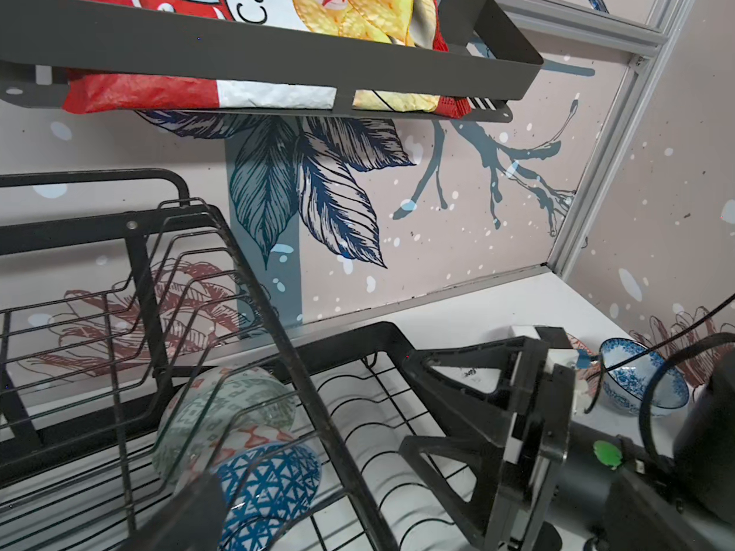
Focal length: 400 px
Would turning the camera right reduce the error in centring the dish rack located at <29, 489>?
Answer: no
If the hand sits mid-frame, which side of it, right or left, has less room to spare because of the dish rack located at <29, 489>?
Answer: left
